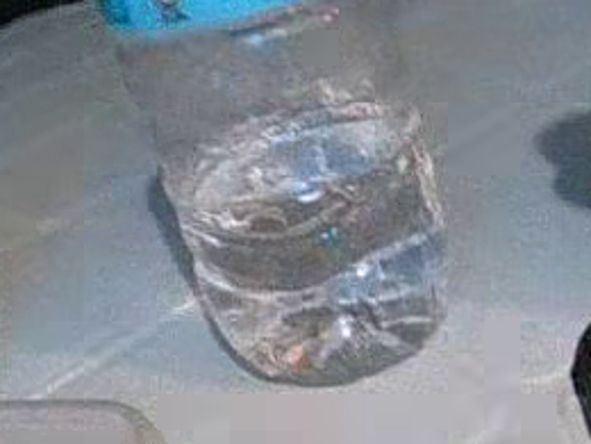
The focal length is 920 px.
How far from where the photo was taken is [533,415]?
0.195m

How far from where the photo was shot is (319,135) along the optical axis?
19.2 centimetres

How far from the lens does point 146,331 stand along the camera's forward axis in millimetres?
265

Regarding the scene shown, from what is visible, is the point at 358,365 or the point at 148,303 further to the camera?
the point at 148,303

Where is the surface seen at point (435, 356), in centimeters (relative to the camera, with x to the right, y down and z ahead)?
(3.3, 3.2, 22.1)

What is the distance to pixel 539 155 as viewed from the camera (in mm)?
292

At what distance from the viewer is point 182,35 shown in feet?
0.594

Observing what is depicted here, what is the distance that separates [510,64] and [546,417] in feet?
0.665

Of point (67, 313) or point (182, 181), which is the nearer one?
point (182, 181)

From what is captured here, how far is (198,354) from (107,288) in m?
0.060

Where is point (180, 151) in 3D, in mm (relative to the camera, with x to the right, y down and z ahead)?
(-26, -16, 203)

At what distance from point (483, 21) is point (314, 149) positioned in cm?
25.4

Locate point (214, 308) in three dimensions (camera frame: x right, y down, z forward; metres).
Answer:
(-0.020, 0.022, 0.228)

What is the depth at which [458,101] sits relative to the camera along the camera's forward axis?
34.8 cm

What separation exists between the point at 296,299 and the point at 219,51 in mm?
60

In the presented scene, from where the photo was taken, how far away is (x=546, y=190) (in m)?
0.273

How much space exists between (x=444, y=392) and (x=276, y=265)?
48 millimetres

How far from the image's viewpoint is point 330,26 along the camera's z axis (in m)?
0.181

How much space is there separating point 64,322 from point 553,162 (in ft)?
0.517

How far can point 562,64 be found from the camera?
0.351 meters
